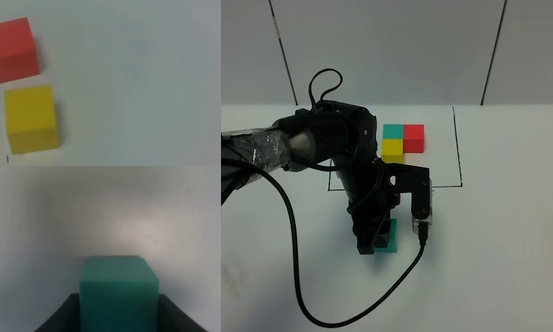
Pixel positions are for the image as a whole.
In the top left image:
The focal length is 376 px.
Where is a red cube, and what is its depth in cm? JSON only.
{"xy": [10, 47], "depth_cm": 38.5}
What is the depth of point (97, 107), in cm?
39.0
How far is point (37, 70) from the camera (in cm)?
41.0
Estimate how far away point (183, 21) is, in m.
0.458
